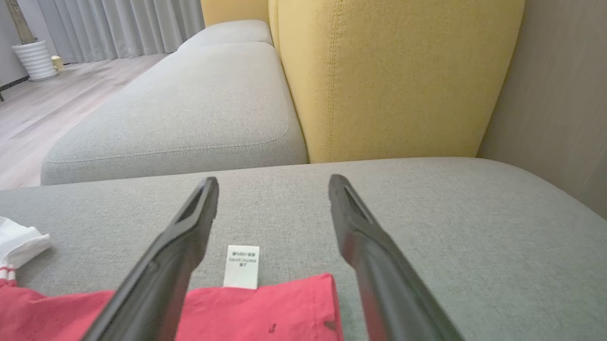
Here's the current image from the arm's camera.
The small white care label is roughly 2.6 centimeters across.
